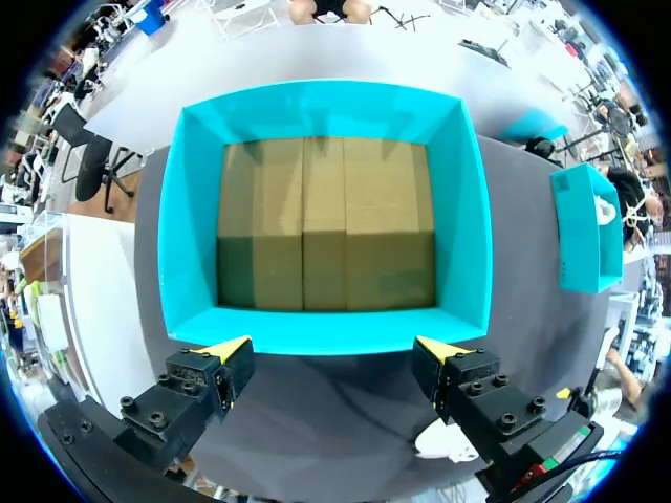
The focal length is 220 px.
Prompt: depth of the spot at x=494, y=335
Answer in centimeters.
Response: Its depth is about 34.2 centimeters.

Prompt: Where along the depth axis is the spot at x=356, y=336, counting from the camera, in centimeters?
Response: 22.7 centimeters.

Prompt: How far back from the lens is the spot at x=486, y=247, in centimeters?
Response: Its depth is about 20.1 centimeters.

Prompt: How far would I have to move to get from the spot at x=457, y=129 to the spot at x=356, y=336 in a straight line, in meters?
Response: Somewhere around 0.290 meters.

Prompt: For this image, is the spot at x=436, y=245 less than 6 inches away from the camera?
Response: no

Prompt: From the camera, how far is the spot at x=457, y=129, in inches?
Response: Close to 8.9 inches.

